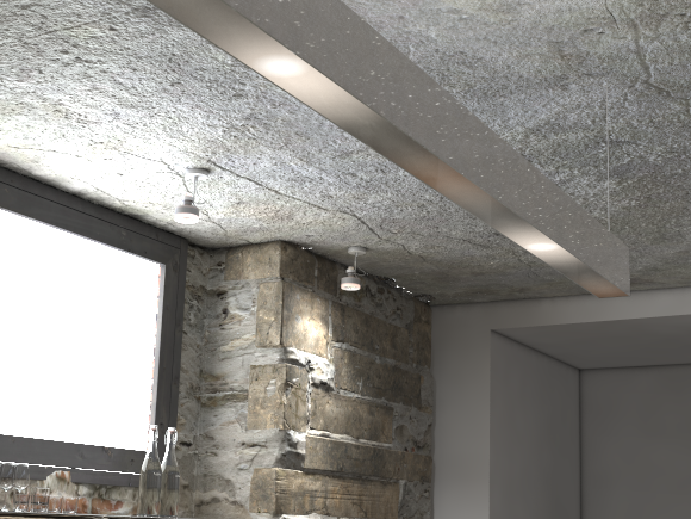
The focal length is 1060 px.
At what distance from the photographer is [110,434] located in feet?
12.0

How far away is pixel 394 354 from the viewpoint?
4.78 m

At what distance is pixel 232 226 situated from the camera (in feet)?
12.8

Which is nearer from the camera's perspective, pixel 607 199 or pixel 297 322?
pixel 607 199

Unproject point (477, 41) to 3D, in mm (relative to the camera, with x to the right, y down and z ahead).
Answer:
(289, -480, 2384)

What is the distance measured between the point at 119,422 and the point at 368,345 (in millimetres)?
1268

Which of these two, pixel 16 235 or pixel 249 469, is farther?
pixel 249 469

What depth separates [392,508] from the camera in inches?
182

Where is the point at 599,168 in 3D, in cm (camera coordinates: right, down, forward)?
(75, -27, 319)

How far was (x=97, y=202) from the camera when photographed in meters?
3.67

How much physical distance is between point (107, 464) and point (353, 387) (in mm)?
1206

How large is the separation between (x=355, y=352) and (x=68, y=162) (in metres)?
1.67

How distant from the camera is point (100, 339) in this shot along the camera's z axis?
367 centimetres

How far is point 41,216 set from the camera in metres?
3.43

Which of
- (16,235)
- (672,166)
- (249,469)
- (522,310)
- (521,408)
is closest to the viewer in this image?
(672,166)

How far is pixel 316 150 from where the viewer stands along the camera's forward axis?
10.2 ft

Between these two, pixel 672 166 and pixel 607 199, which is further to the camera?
pixel 607 199

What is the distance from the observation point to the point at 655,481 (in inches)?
231

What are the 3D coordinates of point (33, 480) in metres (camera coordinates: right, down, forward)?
(-1.00, 0.71, 3.30)

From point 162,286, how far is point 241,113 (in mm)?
1300

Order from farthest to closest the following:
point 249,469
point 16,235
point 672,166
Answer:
point 249,469 > point 16,235 > point 672,166

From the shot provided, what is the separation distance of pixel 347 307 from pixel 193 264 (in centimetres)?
70

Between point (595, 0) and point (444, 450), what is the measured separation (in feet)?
10.4
